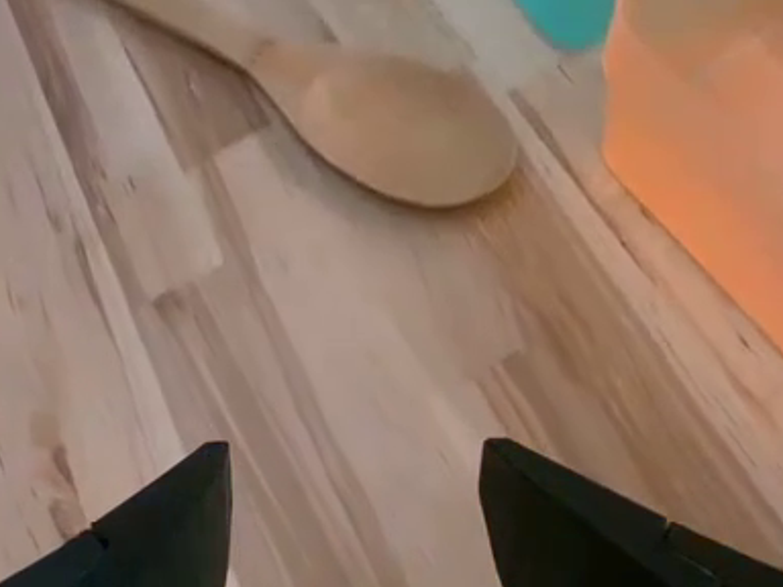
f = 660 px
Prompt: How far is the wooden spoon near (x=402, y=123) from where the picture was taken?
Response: Close to 26.3 cm.

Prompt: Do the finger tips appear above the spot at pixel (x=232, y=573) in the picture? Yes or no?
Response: Yes.

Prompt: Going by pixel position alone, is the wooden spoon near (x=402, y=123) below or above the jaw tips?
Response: The wooden spoon near (x=402, y=123) appears above the jaw tips in the image.

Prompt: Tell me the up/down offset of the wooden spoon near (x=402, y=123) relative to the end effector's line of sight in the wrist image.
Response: A correction of 4.9 cm up.

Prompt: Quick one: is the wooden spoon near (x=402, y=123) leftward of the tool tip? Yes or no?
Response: No.

